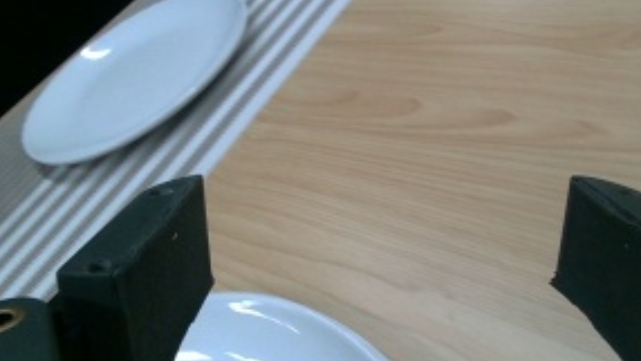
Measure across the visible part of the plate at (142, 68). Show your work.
Physical span ≈ 19.6 cm
Edge pixels: (26, 148), (242, 4)
Apparent span = sqrt((242 - 26)^2 + (148 - 4)^2) = 260 px
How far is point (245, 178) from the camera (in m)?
0.270
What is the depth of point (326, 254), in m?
0.216
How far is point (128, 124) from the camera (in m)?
0.359
